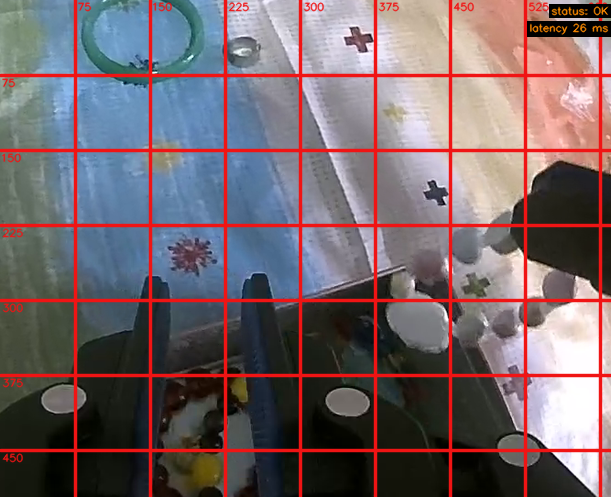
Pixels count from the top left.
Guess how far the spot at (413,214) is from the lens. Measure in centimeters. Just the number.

30.7

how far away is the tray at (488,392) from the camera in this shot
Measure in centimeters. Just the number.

22.0

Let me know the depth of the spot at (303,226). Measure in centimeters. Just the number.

29.0

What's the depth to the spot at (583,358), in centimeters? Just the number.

30.2

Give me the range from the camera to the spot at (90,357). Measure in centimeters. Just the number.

9.3

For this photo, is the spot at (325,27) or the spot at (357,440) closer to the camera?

spot at (357,440)

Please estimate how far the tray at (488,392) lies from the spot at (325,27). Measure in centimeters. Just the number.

24.5

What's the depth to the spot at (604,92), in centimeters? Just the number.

42.3

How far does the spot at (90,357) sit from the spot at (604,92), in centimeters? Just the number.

46.7

